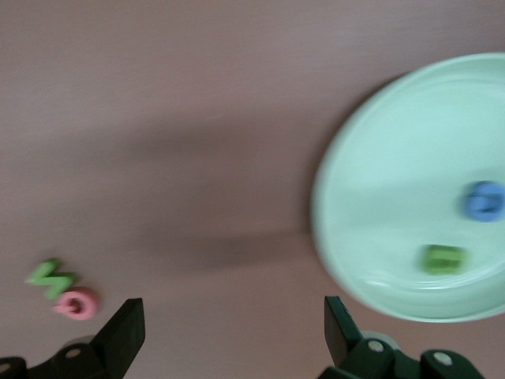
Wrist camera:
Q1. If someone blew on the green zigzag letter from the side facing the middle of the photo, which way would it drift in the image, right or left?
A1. Left

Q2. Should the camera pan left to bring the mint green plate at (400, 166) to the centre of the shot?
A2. No

